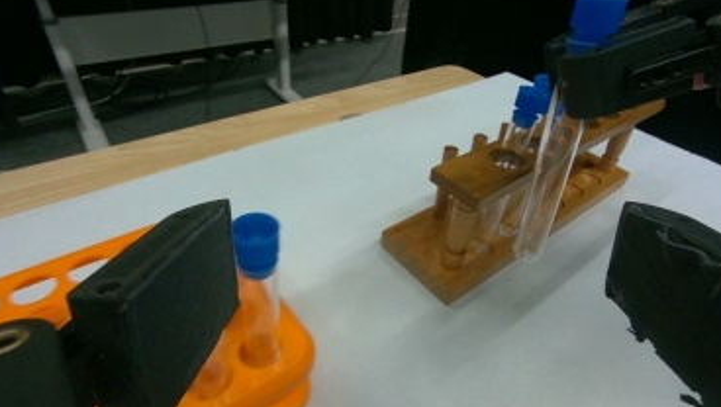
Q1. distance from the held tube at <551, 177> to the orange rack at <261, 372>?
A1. The distance is about 5.6 inches.

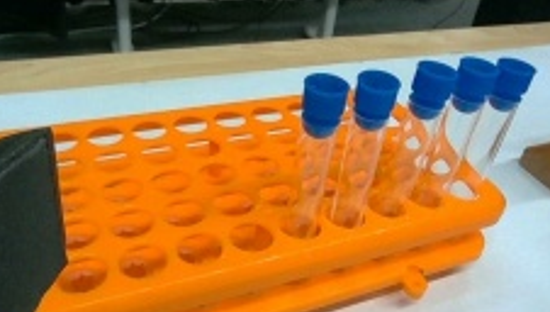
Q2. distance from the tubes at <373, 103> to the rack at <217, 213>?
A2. The distance is about 3.3 inches.

